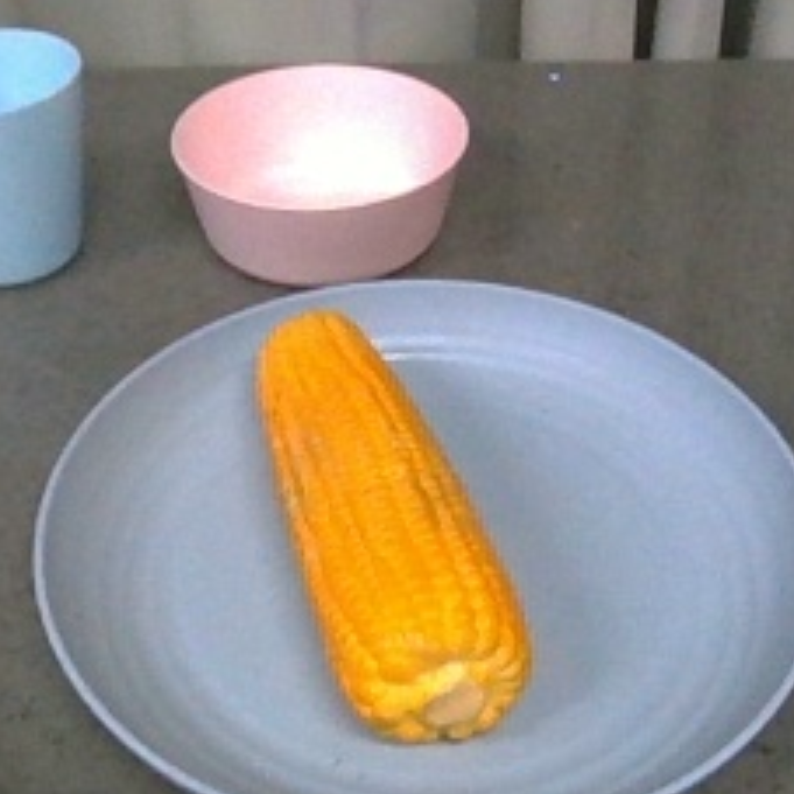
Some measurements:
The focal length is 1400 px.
The plate is at a depth of 16.4 in.
In reality, the corn is 1.9 in wide.
Measured from the camera, the corn is 14.7 in away.
